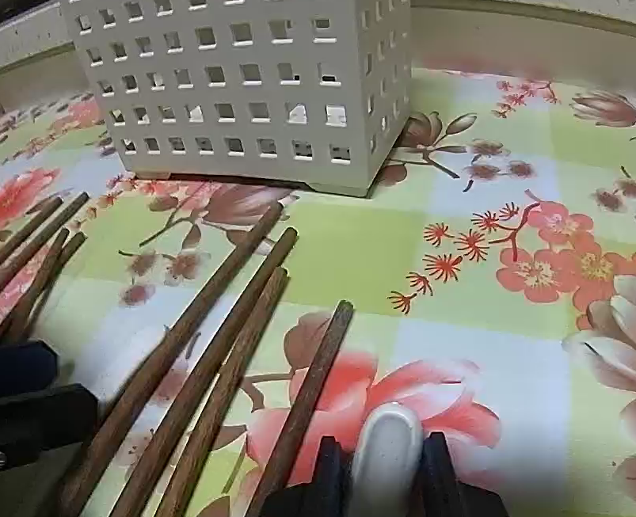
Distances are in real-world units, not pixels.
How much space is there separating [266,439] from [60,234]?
16.5 cm

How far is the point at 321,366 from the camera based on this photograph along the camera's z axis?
5.89 inches

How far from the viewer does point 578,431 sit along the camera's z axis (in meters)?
0.120

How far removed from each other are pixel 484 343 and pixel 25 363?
15.5cm

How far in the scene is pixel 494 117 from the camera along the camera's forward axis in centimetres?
25.5

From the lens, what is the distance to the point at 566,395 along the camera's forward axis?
0.129 meters

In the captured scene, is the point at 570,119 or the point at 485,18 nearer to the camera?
the point at 570,119

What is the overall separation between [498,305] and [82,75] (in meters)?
0.416

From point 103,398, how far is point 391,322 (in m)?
0.104

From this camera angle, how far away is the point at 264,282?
7.11 inches

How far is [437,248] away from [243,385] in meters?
0.088

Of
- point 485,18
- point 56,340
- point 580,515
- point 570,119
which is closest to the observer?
point 580,515

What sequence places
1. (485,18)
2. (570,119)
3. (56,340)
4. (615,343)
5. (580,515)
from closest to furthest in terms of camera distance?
(580,515) < (615,343) < (56,340) < (570,119) < (485,18)

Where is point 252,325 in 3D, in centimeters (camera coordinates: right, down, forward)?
(-2.3, 2.3, 16.5)

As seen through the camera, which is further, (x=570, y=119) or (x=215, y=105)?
(x=570, y=119)

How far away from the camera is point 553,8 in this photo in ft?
0.803

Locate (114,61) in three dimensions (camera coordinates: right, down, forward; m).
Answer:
(-0.096, -0.095, 0.203)

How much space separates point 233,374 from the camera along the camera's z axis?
152 millimetres

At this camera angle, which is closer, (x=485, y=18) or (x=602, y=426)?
(x=602, y=426)

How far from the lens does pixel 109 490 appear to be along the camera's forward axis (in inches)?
5.04

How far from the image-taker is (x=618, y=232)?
0.177 metres

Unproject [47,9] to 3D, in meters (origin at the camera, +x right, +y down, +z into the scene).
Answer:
(-0.236, -0.223, 0.334)

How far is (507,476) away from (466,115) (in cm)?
20.4
